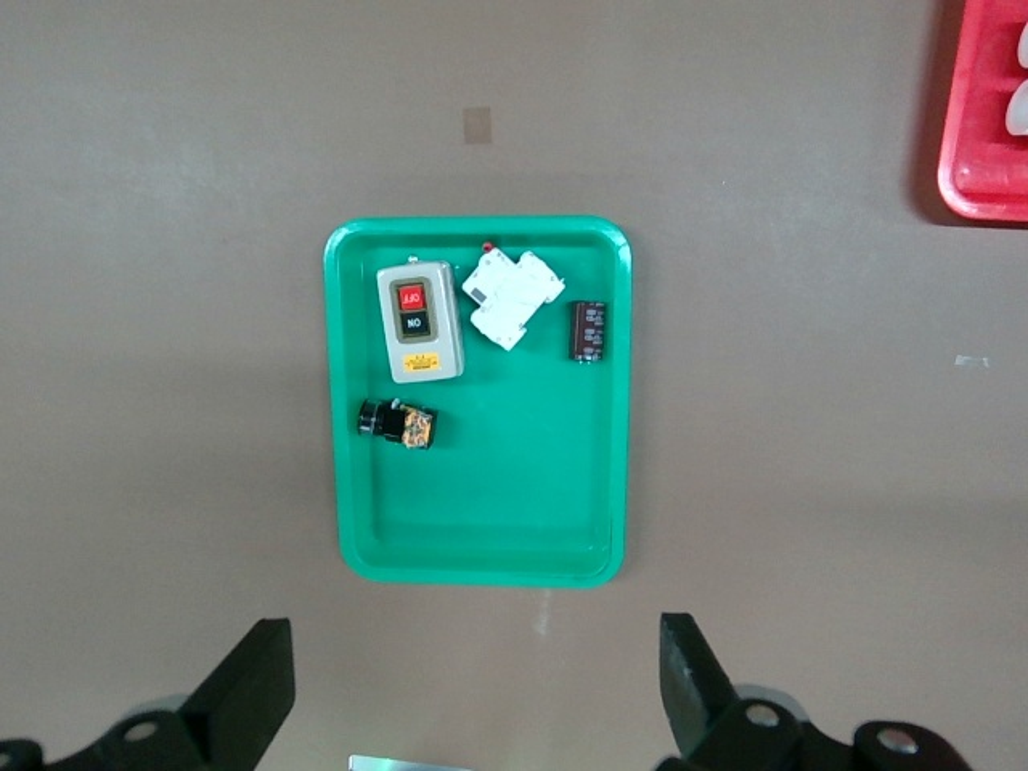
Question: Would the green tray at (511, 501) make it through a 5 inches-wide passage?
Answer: No.

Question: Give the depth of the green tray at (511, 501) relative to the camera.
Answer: About 59.0 centimetres.

